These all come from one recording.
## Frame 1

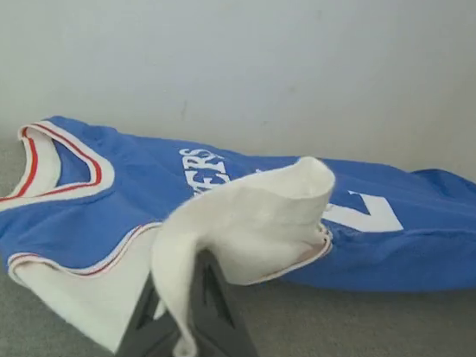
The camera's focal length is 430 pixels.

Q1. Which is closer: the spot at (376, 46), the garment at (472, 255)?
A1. the garment at (472, 255)

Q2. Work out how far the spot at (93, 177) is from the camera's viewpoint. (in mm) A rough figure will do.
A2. about 320 millimeters

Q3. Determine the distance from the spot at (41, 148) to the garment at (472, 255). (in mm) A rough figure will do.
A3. about 331 millimeters

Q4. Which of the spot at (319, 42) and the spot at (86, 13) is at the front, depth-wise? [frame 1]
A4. the spot at (86, 13)

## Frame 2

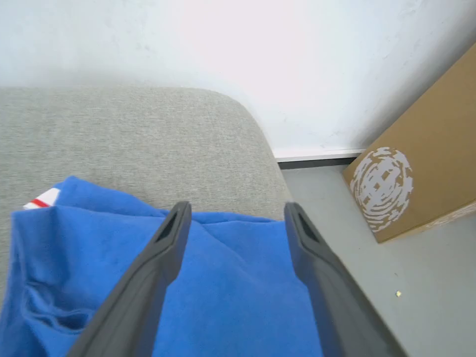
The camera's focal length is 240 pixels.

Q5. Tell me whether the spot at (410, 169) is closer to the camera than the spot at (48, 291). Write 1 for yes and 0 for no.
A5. 0

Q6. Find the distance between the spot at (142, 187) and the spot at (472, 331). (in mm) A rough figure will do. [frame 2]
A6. about 924 millimeters

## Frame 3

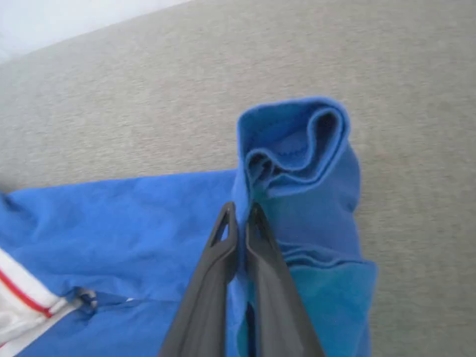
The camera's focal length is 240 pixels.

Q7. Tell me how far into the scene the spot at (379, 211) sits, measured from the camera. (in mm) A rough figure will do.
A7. about 159 millimeters

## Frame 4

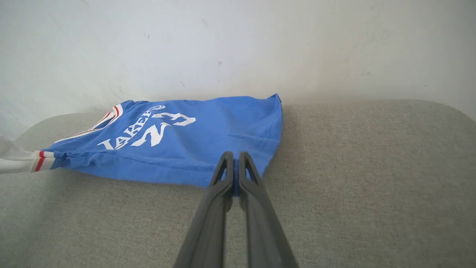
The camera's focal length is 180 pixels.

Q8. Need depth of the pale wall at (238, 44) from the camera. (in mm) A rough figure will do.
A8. about 391 millimeters

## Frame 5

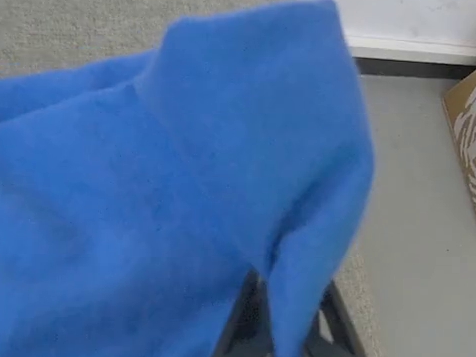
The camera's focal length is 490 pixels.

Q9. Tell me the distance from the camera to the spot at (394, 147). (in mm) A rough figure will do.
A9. about 733 millimeters

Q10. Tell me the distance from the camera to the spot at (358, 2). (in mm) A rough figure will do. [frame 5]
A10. about 591 millimeters

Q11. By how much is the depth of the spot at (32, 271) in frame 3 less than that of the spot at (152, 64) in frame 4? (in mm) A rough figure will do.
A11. 300 millimeters

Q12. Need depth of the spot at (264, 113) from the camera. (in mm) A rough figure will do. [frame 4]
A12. about 320 millimeters

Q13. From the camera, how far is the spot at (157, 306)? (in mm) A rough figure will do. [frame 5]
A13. about 126 millimeters

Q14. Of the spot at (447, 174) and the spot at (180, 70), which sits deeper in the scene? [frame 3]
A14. the spot at (180, 70)

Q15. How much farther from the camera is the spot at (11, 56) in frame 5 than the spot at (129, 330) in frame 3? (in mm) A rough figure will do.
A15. 41 millimeters

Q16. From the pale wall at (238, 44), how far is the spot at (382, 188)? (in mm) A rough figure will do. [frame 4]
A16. about 355 millimeters

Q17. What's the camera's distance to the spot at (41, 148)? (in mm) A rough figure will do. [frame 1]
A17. about 351 millimeters

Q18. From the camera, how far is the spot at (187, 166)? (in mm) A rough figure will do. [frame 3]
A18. about 199 millimeters

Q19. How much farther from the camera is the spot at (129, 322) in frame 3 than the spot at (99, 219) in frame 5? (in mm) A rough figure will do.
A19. 21 millimeters

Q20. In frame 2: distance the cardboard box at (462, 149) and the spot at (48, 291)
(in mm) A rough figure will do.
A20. about 709 millimeters

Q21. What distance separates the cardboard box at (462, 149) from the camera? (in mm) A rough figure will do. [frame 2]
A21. about 505 millimeters

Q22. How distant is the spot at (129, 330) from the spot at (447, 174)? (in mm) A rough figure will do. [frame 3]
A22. about 233 millimeters

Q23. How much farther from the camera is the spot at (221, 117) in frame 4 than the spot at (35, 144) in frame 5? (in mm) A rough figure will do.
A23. 180 millimeters

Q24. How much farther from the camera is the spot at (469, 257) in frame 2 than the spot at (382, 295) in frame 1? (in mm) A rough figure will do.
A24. 434 millimeters

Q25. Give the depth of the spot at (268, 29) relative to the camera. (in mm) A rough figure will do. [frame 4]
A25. about 357 millimeters

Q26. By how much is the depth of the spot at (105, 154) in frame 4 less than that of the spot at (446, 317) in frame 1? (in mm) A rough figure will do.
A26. 56 millimeters

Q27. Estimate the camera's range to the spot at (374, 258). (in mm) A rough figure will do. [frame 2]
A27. about 684 millimeters

